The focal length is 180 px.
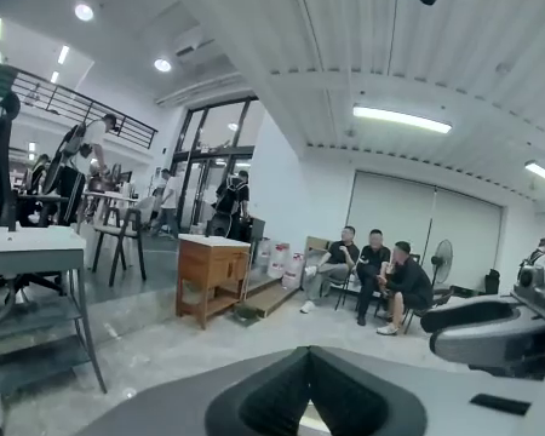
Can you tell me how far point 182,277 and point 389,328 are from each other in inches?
87.87

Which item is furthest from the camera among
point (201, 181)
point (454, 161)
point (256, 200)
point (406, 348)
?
point (201, 181)

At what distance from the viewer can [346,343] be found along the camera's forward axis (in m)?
1.374

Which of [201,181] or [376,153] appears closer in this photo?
[376,153]

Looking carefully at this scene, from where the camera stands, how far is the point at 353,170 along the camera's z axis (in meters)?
3.389

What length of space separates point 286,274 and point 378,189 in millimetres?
2430

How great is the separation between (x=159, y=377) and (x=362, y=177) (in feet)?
13.196

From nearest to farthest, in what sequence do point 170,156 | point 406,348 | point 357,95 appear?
point 406,348 → point 357,95 → point 170,156

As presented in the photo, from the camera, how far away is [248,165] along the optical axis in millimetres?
4859

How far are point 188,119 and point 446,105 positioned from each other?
717.2 cm

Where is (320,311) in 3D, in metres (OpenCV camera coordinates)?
(0.604, 1.220, 2.113)

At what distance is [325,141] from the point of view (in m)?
3.419

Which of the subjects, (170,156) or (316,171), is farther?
(170,156)

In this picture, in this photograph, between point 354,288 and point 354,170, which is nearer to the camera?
point 354,288

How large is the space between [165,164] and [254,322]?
6.109m

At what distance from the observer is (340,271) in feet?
7.234

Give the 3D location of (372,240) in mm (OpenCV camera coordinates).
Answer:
(1411, 287, 2337)

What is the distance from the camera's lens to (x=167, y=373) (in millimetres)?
785

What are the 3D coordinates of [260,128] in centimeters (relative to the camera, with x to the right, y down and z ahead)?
(-31.2, -214.2, 434.5)

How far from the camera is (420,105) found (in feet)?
5.432

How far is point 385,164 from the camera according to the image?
3139mm

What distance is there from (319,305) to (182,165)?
587.6cm

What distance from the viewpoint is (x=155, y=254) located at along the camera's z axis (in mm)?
2580
